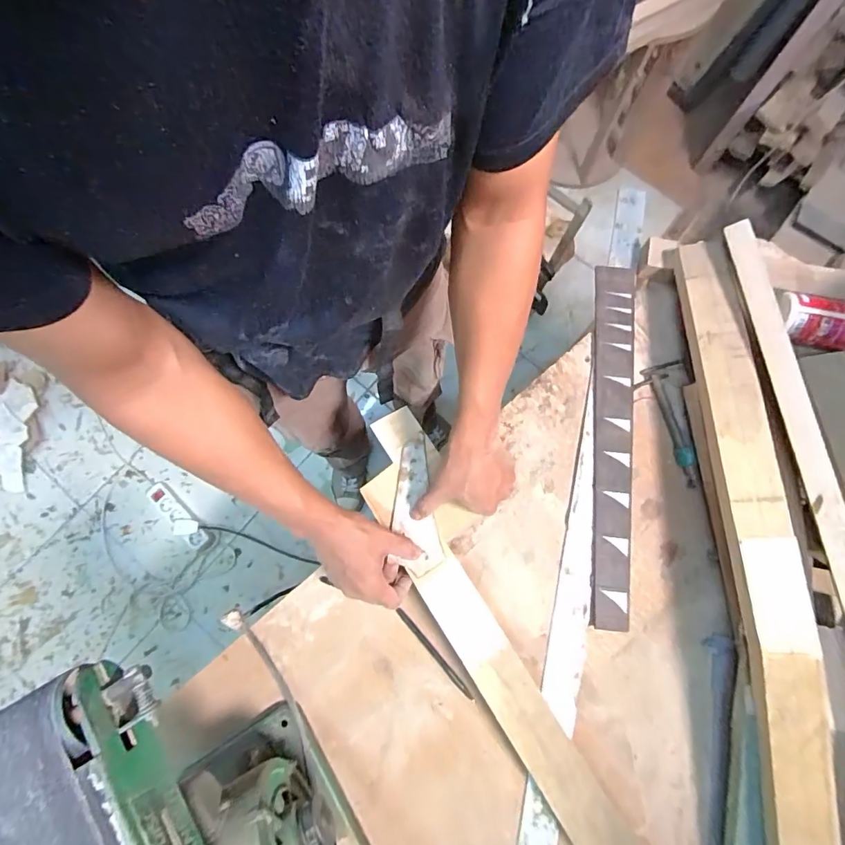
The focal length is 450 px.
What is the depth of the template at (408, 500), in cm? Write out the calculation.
Opposite edges: (402, 448), (424, 575)
Real span ≈ 16.5 cm
Span in pixels = √((424 - 402)² + (575 - 448)²) = 129 px
Distance = focal length × real span / span in pixels = 450 × 16.5 / 129 = 57.6 cm
